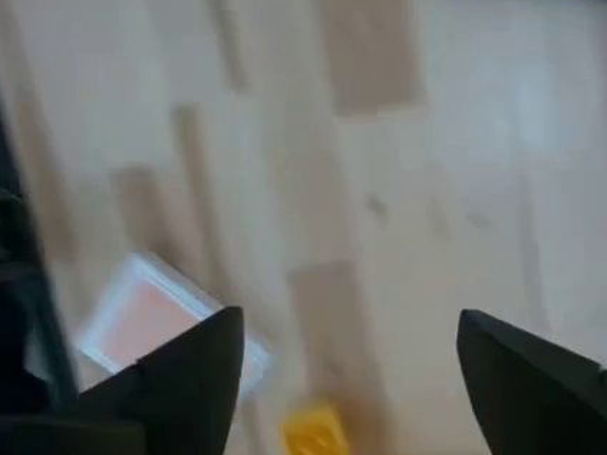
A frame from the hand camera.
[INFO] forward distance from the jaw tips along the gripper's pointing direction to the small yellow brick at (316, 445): 0.106 m
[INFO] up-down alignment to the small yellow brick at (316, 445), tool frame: Down: 0.135 m
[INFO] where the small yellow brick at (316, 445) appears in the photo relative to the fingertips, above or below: Below
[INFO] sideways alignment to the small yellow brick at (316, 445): Left: 0.006 m
